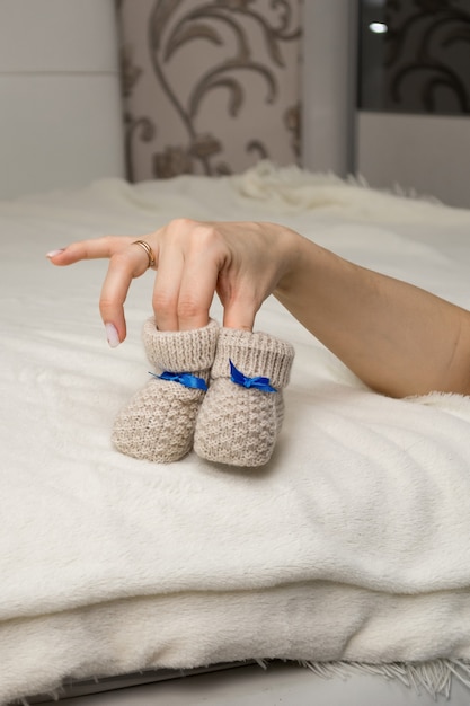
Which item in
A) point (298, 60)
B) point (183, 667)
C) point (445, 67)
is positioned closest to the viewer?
point (183, 667)

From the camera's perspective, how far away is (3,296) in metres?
1.23

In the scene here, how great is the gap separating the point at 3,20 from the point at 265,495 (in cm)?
238

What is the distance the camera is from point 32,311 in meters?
1.13

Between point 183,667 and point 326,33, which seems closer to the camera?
point 183,667

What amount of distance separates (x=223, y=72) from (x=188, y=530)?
2.67 meters

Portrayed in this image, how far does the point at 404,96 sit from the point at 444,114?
0.24 meters

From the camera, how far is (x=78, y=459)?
2.22ft

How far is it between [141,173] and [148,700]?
269 cm

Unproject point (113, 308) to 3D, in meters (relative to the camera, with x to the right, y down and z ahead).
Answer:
(-0.09, -0.03, 0.68)

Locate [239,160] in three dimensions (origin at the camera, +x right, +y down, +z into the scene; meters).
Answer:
(0.02, -0.67, 3.15)

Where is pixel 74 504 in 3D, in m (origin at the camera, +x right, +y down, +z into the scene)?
(-0.11, 0.10, 0.62)

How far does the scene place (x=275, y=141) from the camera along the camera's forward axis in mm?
3150

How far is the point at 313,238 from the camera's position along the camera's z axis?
1.64m

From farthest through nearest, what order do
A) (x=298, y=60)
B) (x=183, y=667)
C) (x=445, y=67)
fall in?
(x=298, y=60), (x=445, y=67), (x=183, y=667)

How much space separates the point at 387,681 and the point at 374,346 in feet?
1.02

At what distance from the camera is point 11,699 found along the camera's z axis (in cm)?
58

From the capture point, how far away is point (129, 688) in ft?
2.05

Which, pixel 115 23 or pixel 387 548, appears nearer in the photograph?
pixel 387 548

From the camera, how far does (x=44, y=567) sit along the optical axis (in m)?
0.58

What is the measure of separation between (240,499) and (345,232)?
1.07 m

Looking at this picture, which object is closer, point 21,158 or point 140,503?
point 140,503

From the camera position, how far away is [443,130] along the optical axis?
245 centimetres
